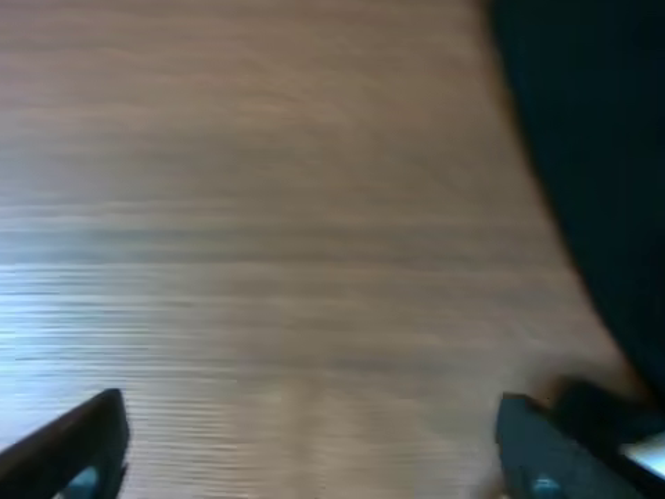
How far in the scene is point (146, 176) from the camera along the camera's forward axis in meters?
0.186

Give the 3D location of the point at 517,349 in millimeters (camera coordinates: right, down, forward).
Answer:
(72, 39, 176)

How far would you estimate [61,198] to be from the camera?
183 millimetres

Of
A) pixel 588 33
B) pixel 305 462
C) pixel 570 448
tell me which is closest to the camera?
pixel 570 448

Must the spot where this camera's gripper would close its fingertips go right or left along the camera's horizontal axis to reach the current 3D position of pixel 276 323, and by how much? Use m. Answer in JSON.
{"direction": "left", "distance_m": 0.019}

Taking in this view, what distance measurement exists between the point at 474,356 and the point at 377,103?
112mm

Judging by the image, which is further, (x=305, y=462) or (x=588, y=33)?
(x=588, y=33)

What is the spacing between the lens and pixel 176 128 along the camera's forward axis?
0.191m

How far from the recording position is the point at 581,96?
0.186m

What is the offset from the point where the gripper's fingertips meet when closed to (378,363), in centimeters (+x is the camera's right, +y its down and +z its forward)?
(2.0, 0.9, 7.9)

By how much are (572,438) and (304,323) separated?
4.54 inches

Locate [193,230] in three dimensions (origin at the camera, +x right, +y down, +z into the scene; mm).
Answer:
(-57, -8, 182)

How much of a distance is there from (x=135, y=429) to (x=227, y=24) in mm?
175

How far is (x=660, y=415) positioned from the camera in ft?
0.562

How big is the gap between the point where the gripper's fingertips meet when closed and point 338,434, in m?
0.081

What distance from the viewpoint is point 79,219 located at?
0.182 meters

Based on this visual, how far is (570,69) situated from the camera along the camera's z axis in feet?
0.613

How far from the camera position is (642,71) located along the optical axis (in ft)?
0.606

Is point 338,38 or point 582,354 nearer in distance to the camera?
point 582,354

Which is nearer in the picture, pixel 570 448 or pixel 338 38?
pixel 570 448

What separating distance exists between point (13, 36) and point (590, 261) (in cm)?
26.8

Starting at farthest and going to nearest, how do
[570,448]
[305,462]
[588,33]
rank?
[588,33] > [305,462] > [570,448]

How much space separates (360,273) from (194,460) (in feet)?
0.309

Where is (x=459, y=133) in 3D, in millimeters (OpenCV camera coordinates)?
(54, -50, 193)

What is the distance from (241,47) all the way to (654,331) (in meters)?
0.205

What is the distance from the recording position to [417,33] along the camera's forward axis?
0.663ft

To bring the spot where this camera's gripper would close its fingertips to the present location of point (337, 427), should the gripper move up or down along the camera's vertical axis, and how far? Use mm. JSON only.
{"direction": "down", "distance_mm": 32}
